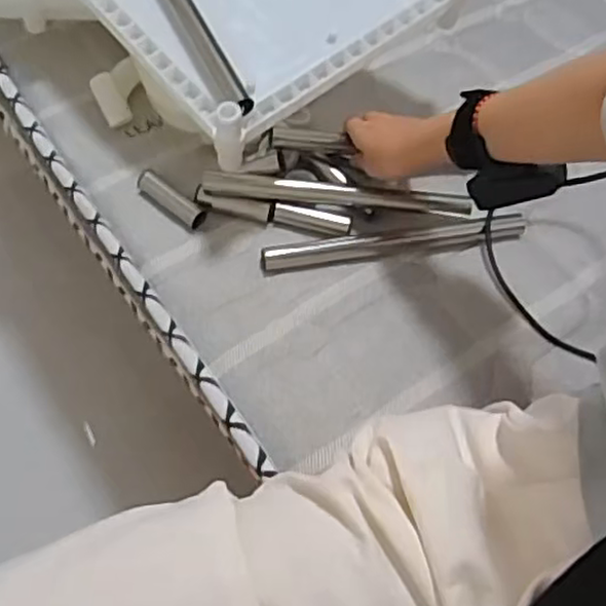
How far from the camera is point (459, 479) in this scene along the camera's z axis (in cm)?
42.0

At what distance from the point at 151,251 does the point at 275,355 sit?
0.156 metres

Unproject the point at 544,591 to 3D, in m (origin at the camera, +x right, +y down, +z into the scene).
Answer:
(0.125, 0.150, 0.372)

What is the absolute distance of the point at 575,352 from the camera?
0.627 metres

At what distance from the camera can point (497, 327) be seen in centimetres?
63.1

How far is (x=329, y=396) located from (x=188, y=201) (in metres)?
0.229

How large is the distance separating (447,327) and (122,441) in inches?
20.45

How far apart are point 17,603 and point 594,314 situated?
52.3 centimetres

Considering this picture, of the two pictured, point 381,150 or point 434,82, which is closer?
point 381,150

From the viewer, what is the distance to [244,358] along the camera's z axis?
0.592 meters

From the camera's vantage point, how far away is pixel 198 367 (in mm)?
591

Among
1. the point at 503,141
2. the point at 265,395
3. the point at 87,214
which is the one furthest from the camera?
the point at 87,214

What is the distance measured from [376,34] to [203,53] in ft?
0.534

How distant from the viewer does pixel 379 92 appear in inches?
30.76

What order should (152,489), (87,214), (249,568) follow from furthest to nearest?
(152,489)
(87,214)
(249,568)

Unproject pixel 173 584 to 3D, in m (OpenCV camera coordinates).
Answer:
(-0.078, 0.167, 0.411)

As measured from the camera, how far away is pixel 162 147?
72.5cm

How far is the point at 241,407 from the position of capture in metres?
0.575

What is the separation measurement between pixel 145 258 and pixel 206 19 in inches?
8.64

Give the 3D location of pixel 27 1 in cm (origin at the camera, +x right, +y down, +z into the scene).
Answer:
(-27.5, -30.0, 67.8)

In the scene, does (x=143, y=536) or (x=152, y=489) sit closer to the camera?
(x=143, y=536)

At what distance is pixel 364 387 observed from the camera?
1.927 feet

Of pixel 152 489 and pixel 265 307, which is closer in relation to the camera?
pixel 265 307
